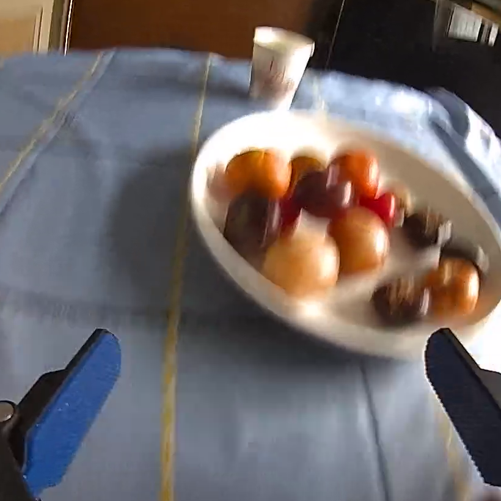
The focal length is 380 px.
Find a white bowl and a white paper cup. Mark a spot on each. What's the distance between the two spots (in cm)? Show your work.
White bowl: at (406, 346), depth ≈ 18.3 cm
White paper cup: at (277, 70), depth ≈ 40.5 cm
Difference across the image ≈ 25.3 cm
Depth difference = 40.5 - 18.3 = 22.2 cm
Straight-line distance = √(difference across the image² + depth difference²) = √(25.3² + 22.2²) = 33.7 cm
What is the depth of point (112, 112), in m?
0.36
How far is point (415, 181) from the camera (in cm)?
35.4
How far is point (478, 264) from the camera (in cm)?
25.0
